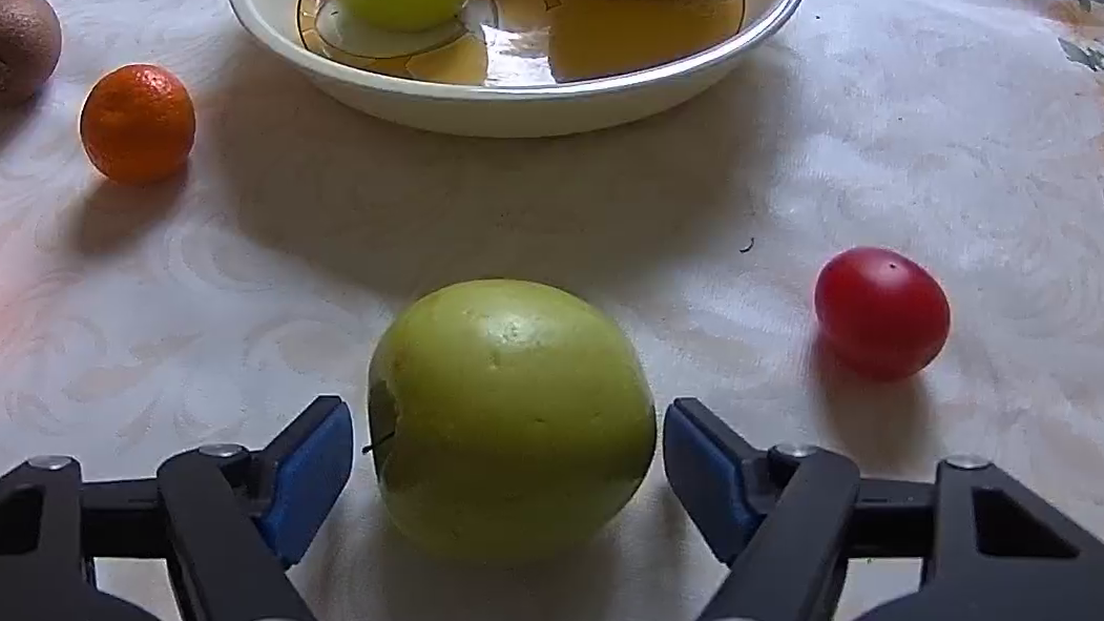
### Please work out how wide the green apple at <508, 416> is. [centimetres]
4.5

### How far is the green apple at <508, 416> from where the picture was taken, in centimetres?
11.0

